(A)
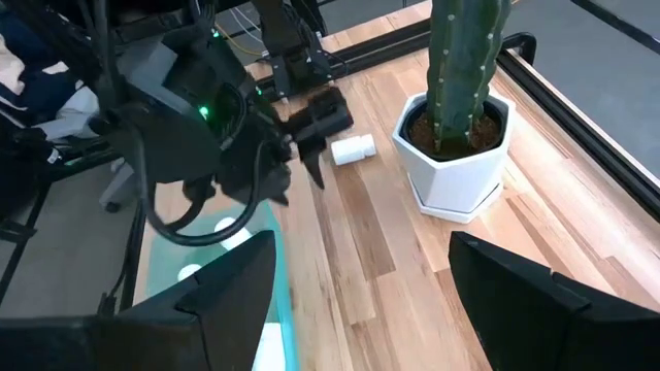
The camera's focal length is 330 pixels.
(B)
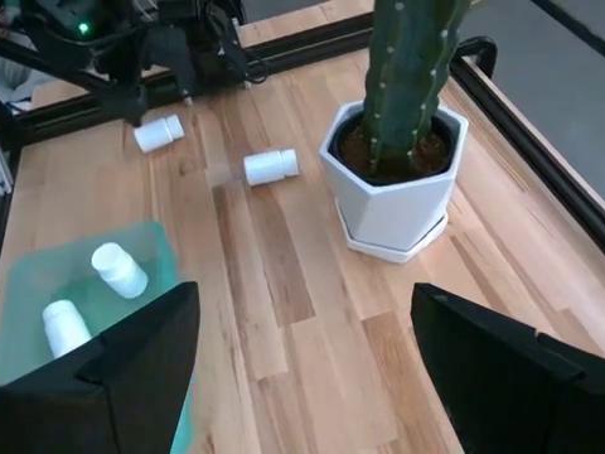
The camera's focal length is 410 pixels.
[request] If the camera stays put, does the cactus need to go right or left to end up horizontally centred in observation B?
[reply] Left
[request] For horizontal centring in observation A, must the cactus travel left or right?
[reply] Left
